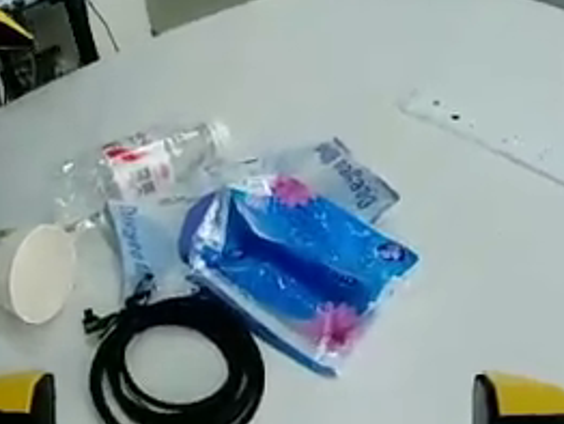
Query: Need depth of point (442, 422) from the camera. Measure in cm. Answer in JSON.
Result: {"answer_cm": 23.5}
Query: How far is point (468, 360) from me, looking through this camera, in cm? Answer in JSON.
Result: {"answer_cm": 26.3}
Query: What's the z-distance of point (104, 239) from the camera, in cm? Answer in JSON.
Result: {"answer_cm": 36.5}
Query: In this picture, how far from the camera is point (455, 203), in cm? Answer in JSON.
Result: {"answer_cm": 36.9}
Query: What is the distance between point (423, 364) and point (33, 235), measured point to point, in cm? Answer in JSON.
Result: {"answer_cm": 27.2}
Query: What's the distance to point (33, 235) from the camera position, in cm? Answer in JSON.
Result: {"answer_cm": 28.1}
Query: So how far away from us is point (332, 405) in this picture, in cm? Answer in JSON.
Result: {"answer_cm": 25.2}
